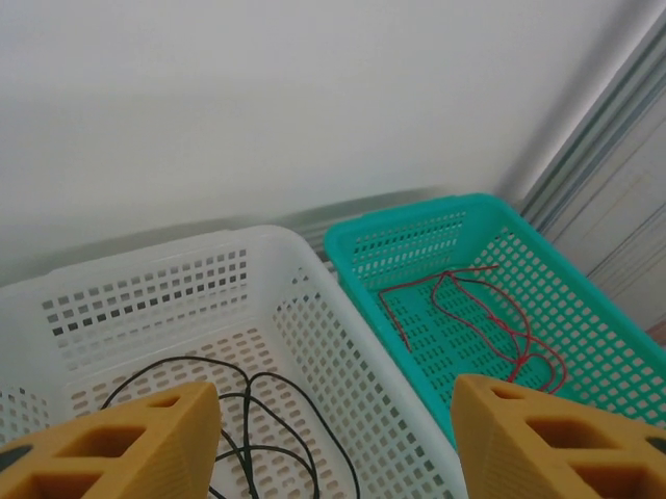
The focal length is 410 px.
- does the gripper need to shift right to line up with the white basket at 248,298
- Nope
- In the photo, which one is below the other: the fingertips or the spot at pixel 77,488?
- The spot at pixel 77,488
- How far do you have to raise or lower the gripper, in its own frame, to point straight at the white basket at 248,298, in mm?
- Down by 155 mm
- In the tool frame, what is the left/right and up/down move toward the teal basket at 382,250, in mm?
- Right by 57 mm, then down by 132 mm
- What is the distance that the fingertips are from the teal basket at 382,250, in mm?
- ~371 mm
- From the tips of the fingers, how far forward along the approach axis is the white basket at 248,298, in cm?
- ~27.5 cm
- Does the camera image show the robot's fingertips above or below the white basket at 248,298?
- Below
